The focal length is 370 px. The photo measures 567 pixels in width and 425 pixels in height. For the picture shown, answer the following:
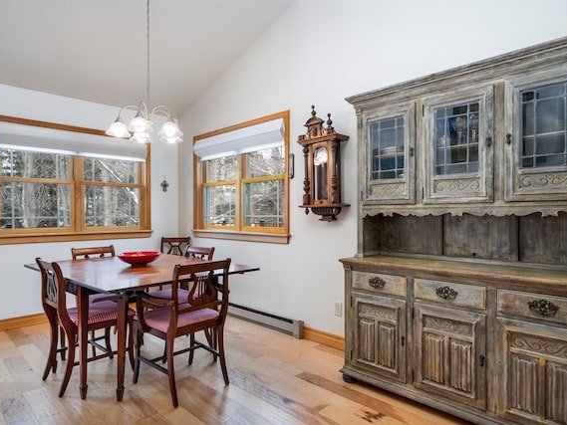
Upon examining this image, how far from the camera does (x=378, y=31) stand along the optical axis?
3.08 meters

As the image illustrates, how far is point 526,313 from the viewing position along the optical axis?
6.35 feet

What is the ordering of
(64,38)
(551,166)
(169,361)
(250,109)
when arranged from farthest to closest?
(250,109), (64,38), (169,361), (551,166)

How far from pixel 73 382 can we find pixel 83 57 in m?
3.02

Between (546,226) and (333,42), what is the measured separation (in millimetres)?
2263

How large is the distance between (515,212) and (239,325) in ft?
9.44

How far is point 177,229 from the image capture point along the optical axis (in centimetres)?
528

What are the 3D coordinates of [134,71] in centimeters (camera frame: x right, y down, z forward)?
(-165, -156, 410)

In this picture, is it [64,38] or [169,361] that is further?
[64,38]

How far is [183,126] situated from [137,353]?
3312mm

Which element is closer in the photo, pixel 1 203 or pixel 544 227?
pixel 544 227

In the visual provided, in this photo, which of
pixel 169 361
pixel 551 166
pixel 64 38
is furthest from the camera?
pixel 64 38

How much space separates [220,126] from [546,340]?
378 centimetres

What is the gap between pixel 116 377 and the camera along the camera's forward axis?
9.12 feet

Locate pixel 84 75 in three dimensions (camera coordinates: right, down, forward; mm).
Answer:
(-2118, -1461, 3951)

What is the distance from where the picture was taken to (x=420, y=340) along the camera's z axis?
2325mm

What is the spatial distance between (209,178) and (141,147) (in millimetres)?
949

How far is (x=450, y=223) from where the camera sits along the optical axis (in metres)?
2.65

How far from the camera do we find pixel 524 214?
2034mm

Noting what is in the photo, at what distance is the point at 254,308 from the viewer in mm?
4160

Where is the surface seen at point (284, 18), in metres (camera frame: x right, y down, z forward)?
(0.01, -1.96, 3.78)

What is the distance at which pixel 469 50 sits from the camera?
2.61 m
